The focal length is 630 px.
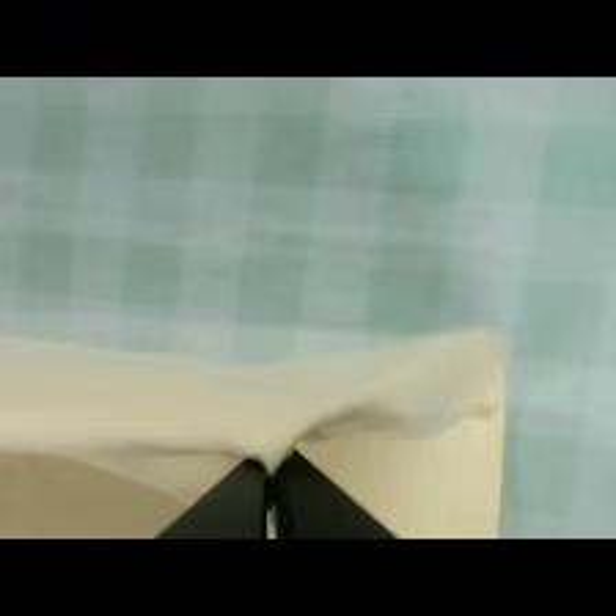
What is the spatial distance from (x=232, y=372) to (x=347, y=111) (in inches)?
6.51

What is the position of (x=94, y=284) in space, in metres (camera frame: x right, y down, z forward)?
(-0.111, -0.038, 0.408)

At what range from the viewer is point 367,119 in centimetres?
35.3

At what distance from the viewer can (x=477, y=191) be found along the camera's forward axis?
0.337 meters

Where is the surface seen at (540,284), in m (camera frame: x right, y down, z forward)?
(0.142, -0.030, 0.328)

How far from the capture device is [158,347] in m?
0.397

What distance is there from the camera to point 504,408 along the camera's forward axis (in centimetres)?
33.6

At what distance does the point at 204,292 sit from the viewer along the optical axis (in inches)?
15.15

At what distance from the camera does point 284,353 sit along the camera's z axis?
37.1 cm

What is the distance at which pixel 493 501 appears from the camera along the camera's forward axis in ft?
1.105

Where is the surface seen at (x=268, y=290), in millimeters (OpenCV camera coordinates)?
(1, -31, 372)

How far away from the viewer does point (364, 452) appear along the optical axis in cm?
35.1

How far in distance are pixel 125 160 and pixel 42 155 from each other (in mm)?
61

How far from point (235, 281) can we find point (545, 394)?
0.183m

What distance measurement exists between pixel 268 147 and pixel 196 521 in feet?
0.915

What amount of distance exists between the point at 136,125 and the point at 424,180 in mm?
182

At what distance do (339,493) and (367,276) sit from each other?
21.5 centimetres

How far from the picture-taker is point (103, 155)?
0.402 m

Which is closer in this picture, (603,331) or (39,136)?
(603,331)
